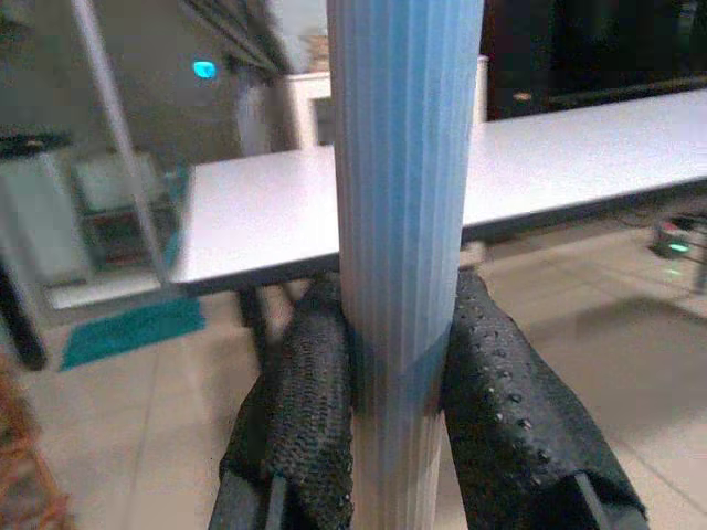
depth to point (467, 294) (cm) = 8.1
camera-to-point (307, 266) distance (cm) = 50.6
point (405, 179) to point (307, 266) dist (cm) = 44.6
